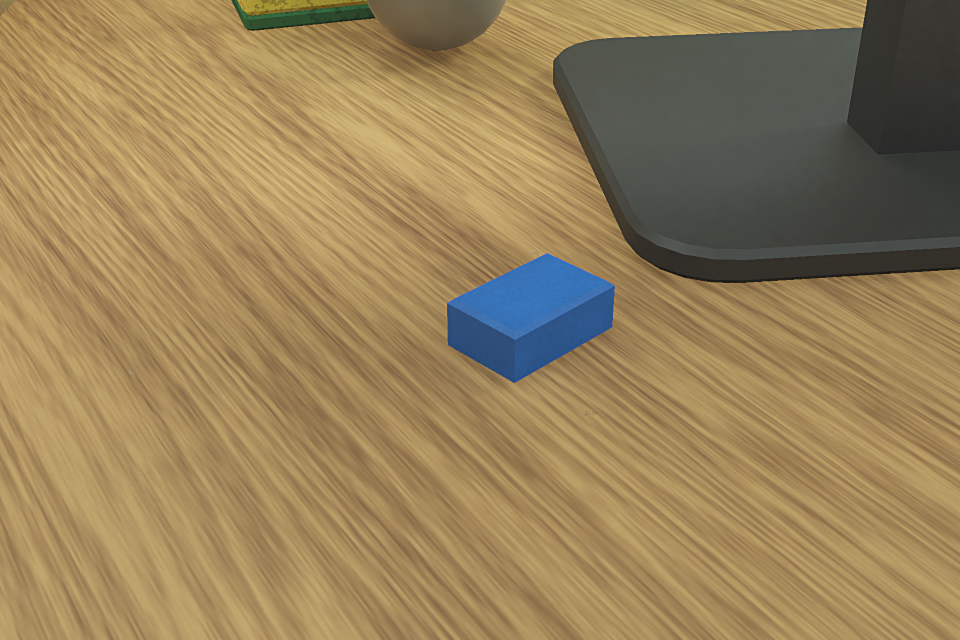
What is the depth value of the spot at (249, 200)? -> About 36.0 cm from the camera.
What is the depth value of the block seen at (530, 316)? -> About 27.6 cm from the camera.
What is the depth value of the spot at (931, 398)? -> About 27.3 cm from the camera.
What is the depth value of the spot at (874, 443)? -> About 25.9 cm from the camera.
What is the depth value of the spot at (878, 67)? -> About 35.8 cm from the camera.
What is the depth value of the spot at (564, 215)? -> About 35.1 cm from the camera.
